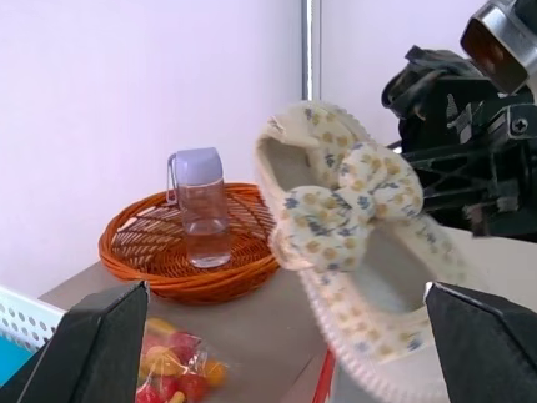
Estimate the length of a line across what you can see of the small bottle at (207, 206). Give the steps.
Real size ≈ 5.3 cm
Edge pixels: (181, 211), (226, 204)
Size in the image = √((226 − 181)² + (211 − 204)²) = 46 px
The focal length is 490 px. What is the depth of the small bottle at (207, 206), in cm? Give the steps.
Distance = focal length × real size / size in the image = 490 × 5.3 / 46 = 56.5 cm
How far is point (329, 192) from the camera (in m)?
0.229
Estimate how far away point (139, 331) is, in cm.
9.9
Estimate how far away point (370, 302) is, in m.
0.241
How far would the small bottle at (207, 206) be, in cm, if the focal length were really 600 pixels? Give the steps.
Distance = focal length × real size / size in the image = 600 × 5.3 / 46 = 69.1 cm
